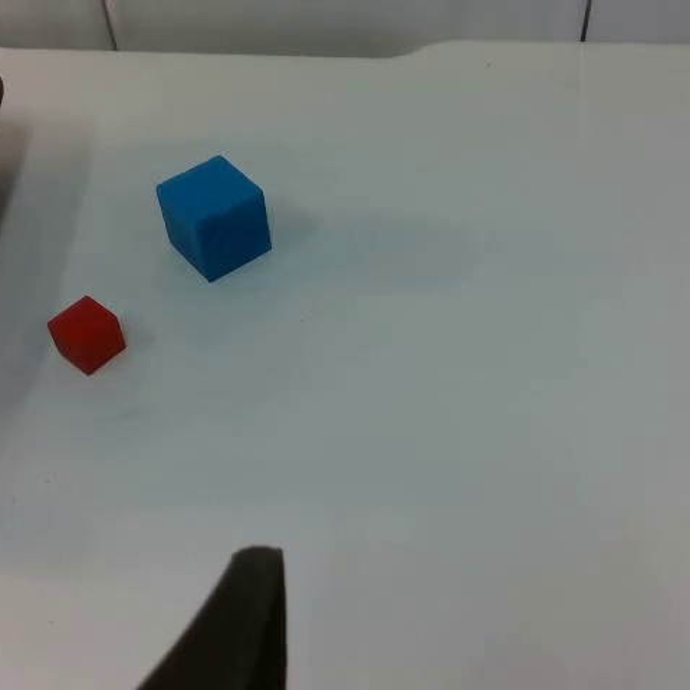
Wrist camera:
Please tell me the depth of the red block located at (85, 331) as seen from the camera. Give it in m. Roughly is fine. Roughly 0.50m.
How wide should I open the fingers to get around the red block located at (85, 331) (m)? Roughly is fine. Around 0.04m, I'd say.
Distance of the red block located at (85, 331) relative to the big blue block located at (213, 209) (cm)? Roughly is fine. About 11cm.
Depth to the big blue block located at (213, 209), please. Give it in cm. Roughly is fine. Close to 53cm.
